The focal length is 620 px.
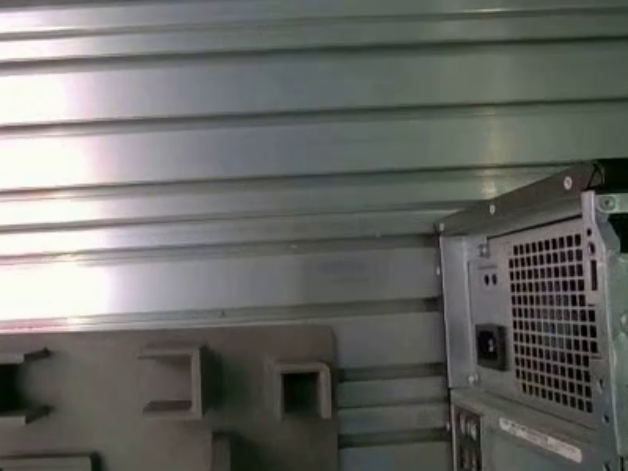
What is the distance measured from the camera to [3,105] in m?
0.364

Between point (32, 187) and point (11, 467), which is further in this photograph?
point (32, 187)

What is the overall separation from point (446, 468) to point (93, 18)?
0.348 metres

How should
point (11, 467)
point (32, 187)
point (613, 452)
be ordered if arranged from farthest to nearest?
1. point (32, 187)
2. point (11, 467)
3. point (613, 452)

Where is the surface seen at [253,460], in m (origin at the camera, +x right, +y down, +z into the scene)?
(-0.035, 0.133, 0.356)

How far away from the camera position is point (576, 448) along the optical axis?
24.1 centimetres

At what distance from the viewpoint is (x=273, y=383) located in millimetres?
328

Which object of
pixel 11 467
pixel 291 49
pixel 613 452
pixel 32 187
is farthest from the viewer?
pixel 291 49

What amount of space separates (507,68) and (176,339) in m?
0.264

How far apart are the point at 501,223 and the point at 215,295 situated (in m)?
0.164

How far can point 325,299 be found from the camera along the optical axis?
37.8 centimetres

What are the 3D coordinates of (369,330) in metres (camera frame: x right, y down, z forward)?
(0.033, 0.058, 0.380)

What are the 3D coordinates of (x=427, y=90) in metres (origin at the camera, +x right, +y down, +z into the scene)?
(0.069, -0.089, 0.400)

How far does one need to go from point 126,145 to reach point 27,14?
0.101 m

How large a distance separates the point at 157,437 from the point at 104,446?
0.032 metres

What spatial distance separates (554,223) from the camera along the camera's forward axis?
0.925 feet

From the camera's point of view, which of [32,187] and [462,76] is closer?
[32,187]

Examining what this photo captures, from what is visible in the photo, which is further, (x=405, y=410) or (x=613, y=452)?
(x=405, y=410)

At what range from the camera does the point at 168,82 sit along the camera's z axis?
1.243 feet

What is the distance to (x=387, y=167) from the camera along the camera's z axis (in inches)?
15.41

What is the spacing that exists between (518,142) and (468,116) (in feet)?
0.114

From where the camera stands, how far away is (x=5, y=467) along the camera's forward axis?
0.326m

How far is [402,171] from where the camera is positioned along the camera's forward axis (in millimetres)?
393
